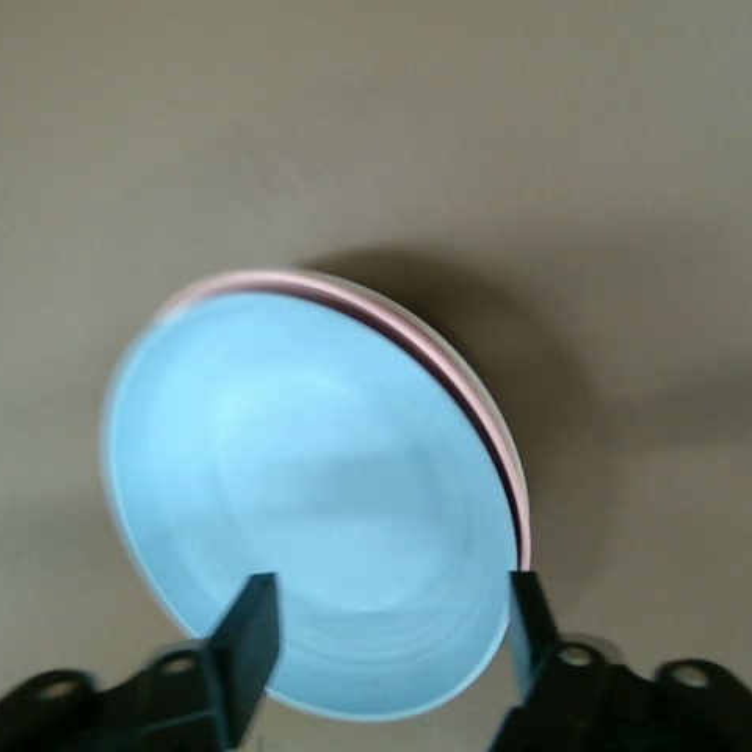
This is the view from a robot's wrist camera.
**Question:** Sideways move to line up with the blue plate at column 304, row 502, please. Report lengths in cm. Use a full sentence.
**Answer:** Measured sideways from the fingers, the position of the blue plate at column 304, row 502 is 4.5cm left.

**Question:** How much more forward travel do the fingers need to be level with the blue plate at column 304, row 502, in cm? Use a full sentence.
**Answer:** Measured along the approach axis, the fingertips are short of the blue plate at column 304, row 502 by 10.5cm.

